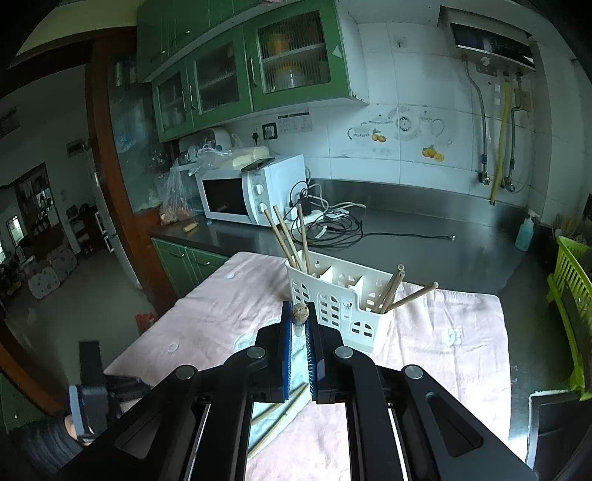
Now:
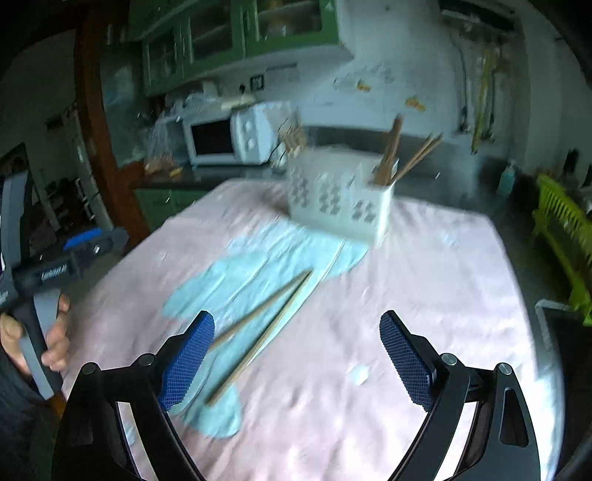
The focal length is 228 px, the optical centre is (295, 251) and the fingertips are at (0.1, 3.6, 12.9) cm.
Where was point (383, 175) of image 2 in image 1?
[381, 307]
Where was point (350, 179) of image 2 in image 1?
[349, 302]
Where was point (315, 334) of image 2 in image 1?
[304, 442]
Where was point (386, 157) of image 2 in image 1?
[385, 294]
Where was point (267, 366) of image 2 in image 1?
[262, 465]
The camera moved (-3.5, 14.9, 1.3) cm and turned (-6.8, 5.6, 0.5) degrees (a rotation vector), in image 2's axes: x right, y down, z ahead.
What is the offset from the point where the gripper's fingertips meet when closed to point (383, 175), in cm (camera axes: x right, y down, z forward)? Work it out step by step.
In image 1: (381, 307)
Lens distortion: too large to triangulate
Depth by eye ≈ 30.4 cm
Right of the camera ≈ 13.0 cm
Down from the camera ≈ -11.1 cm
From the fingertips = (right, down, depth) - fingertips = (13.0, -11.1, 30.4) - (0.1, 3.6, 12.9) = (12.9, -14.7, 17.5) cm
Between the fingers? no
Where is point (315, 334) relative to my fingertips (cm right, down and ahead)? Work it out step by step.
In image 1: (304, 442)
Lens distortion: too large to triangulate
Depth by eye ≈ 26.1 cm
Right of the camera ≈ 2.5 cm
Down from the camera ≈ 9.9 cm
From the fingertips = (right, down, depth) - fingertips = (2.5, 9.9, 26.1) - (0.1, 3.6, 12.9) = (2.4, 6.3, 13.2) cm
Between the fingers? no
